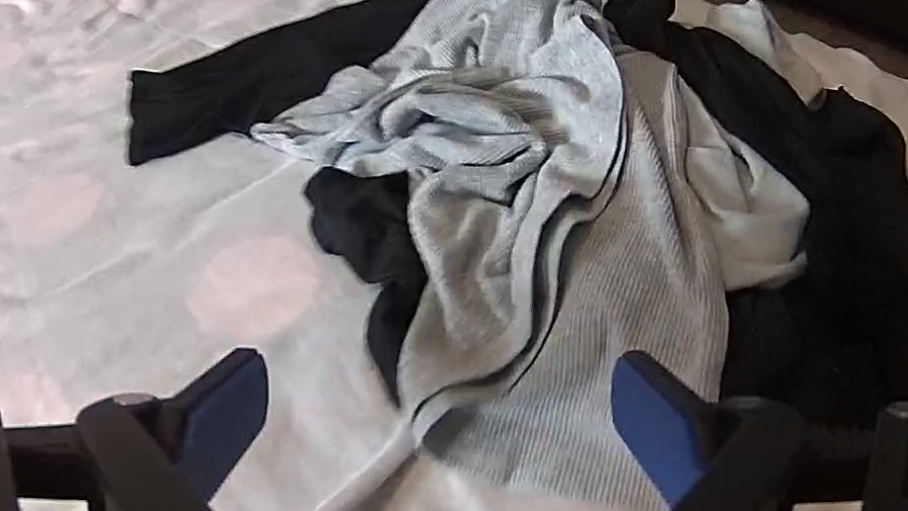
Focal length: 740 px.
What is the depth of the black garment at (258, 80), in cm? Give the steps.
True span ≈ 21.1 cm
Edge pixels: (130, 122), (404, 34)
Apparent span = sqrt((404 - 130)^2 + (122 - 34)^2) = 288 px
Distance from the camera = focal length * true span / apparent span = 740 * 21.1 / 288 = 54.2 cm
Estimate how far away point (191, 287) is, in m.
0.380
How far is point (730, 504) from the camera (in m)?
0.068
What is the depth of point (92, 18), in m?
0.702
